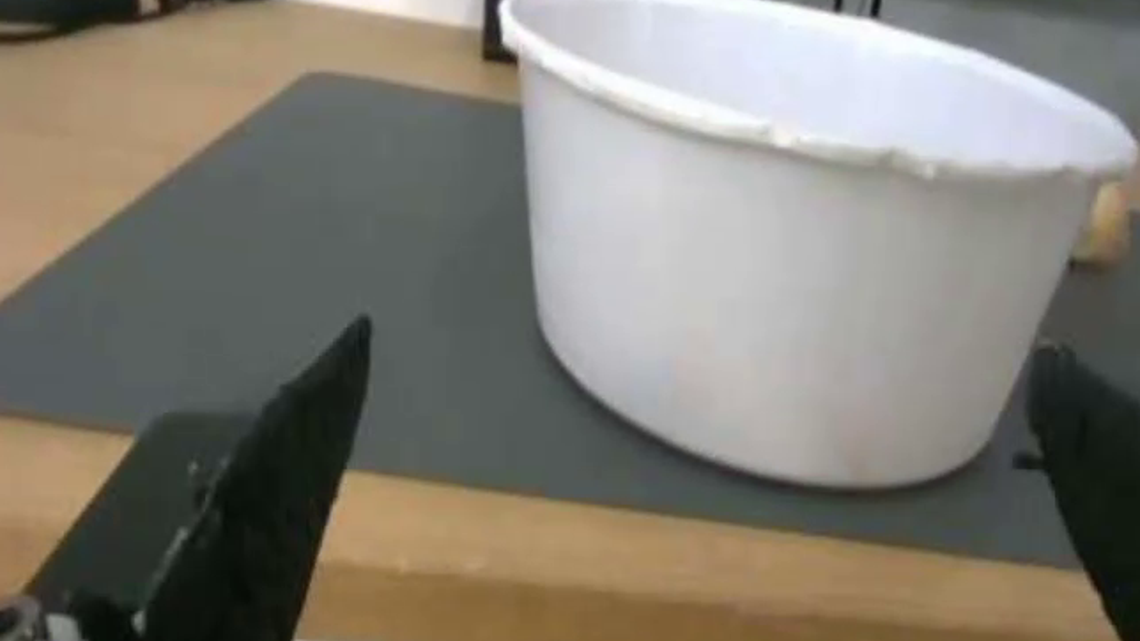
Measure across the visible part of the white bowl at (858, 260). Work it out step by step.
Real size ~ 17.6 cm
Opposite edges: (526, 164), (1041, 314)
Apparent size = sqrt((1041 - 526)**2 + (314 - 164)**2) = 536 px
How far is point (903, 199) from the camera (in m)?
0.24
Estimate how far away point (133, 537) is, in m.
0.08
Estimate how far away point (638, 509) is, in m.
0.27
